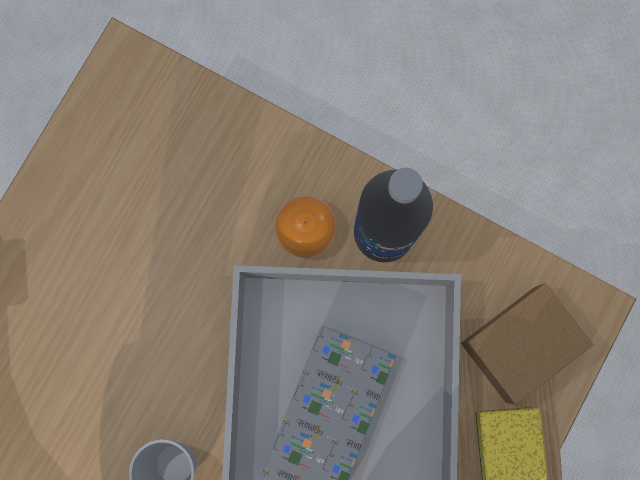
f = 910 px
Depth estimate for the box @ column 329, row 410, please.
105.7 cm.
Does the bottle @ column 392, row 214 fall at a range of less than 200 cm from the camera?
Yes.
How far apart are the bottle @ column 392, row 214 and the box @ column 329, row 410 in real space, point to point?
28.2 cm.
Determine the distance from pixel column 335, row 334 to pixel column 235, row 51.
96.6 cm.
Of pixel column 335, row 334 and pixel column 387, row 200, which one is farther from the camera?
Pixel column 335, row 334.
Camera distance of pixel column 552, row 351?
104.7 cm.
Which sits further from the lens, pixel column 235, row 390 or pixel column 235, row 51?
Pixel column 235, row 51.
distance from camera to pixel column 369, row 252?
107.3 cm.
